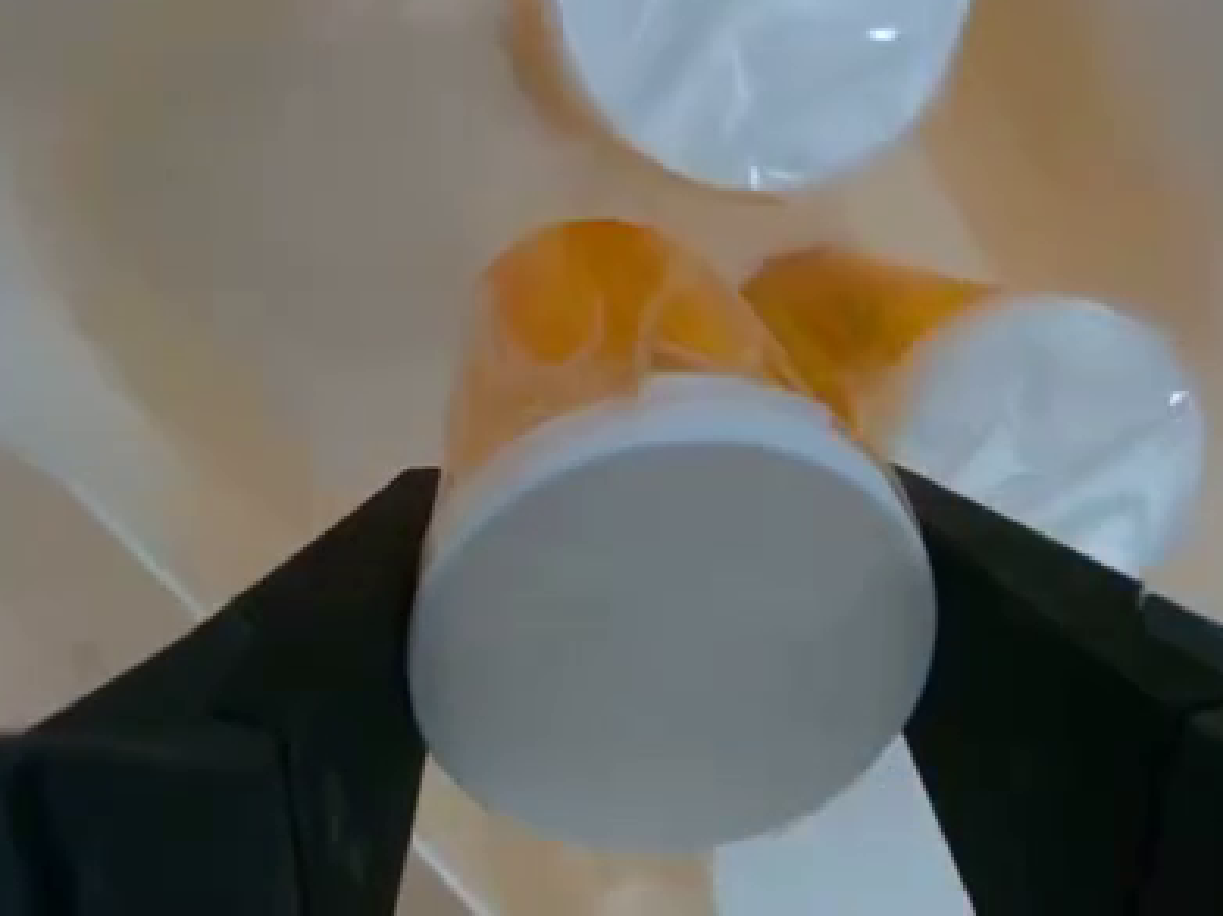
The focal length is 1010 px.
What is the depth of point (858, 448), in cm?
8.6
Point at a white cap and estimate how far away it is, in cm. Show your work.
Position in the image: (677, 617)
Edge pixels: (421, 719), (913, 526)
Apparent size = √((913 - 421)² + (719 - 526)²) = 529 px
Actual size ≈ 4.5 cm
Distance from the camera = focal length × actual size / apparent size = 1010 × 4.5 / 529 = 8.6 cm
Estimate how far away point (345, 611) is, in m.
0.075
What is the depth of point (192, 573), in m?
0.179
